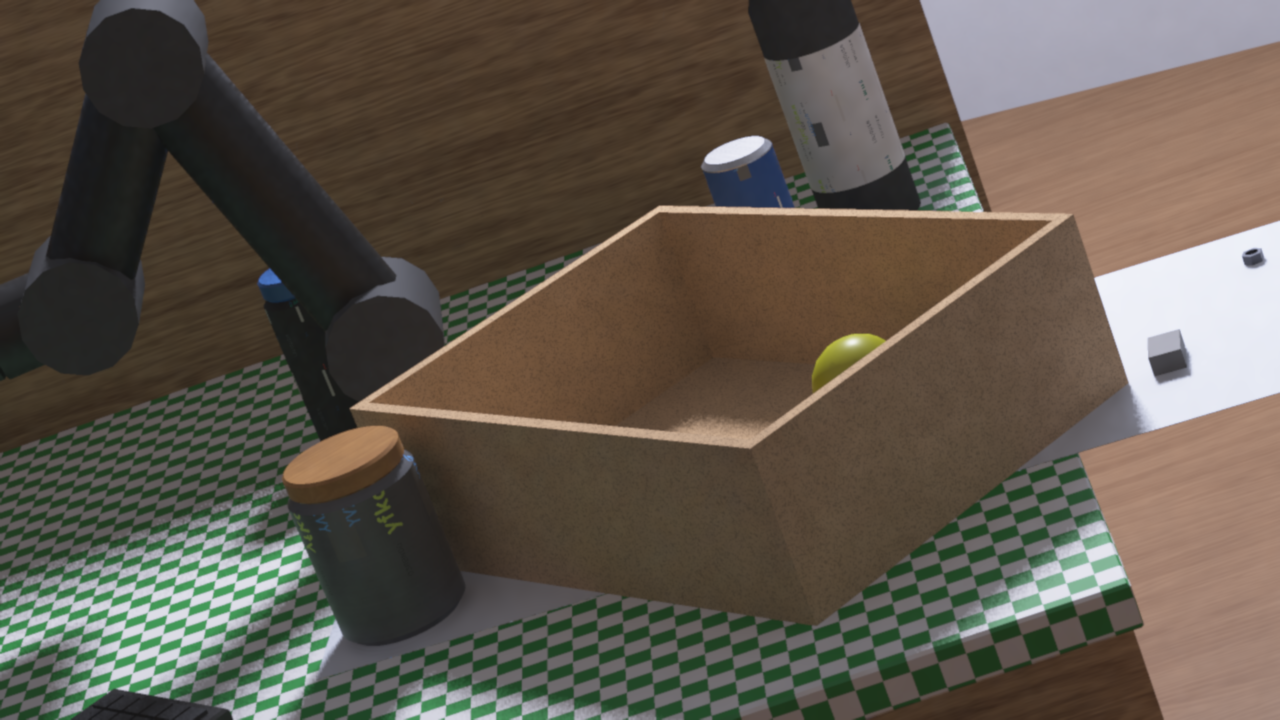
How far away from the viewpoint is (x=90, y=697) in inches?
91.66

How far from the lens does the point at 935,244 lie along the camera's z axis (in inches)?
88.77

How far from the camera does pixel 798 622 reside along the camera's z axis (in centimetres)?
204.8

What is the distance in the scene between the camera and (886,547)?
2.07 meters

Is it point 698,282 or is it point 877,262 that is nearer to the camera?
point 877,262

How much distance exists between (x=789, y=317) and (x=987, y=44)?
238.8 centimetres

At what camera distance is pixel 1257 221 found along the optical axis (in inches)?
160.09

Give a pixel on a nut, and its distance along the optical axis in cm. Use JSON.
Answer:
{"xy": [1252, 256], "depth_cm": 230.3}

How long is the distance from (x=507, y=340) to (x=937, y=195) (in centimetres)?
43.9

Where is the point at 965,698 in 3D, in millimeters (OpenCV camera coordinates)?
(281, 292, 2987)

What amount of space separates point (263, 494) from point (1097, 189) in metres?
2.00

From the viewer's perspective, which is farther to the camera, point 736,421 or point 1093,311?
point 736,421

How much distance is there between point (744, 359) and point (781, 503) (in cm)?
46.2

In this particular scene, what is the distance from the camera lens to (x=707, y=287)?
245.7 cm

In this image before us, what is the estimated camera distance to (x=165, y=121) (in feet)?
7.73

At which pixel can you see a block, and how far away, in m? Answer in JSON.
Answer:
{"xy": [1166, 352], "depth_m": 2.188}

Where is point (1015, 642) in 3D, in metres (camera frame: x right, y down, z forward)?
(0.212, 0.160, 1.957)

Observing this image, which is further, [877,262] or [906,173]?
[906,173]

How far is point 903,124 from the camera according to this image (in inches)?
110.47
